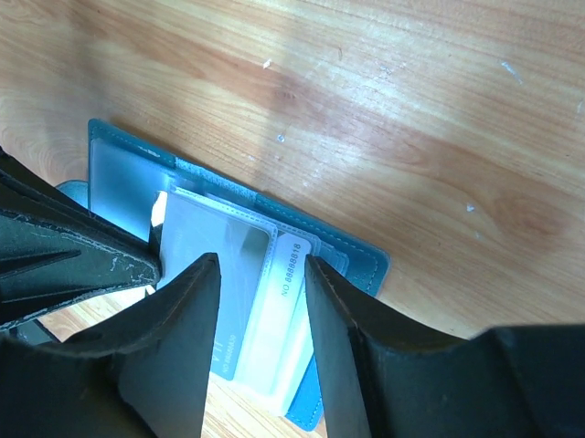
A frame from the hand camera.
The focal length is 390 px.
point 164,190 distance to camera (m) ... 0.174
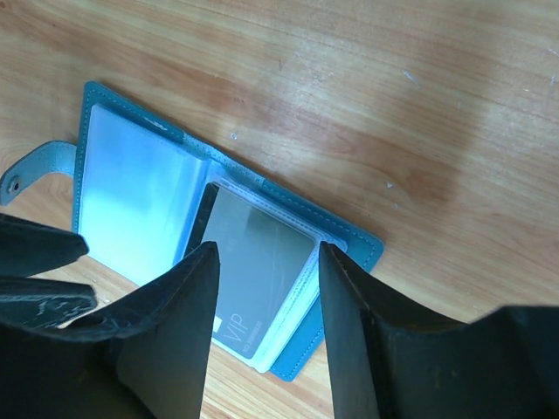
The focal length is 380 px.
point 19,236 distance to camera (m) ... 0.144
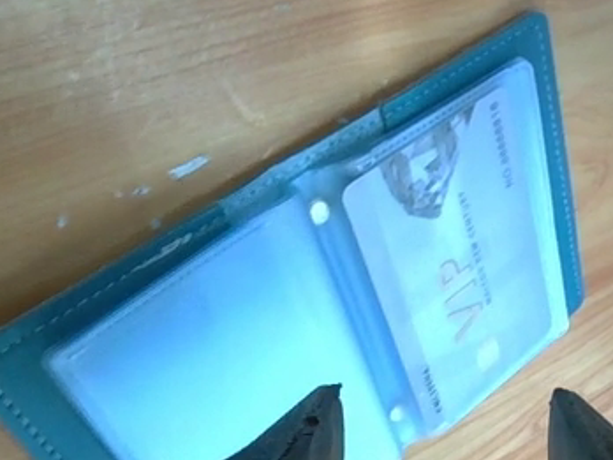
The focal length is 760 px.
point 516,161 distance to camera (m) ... 0.203
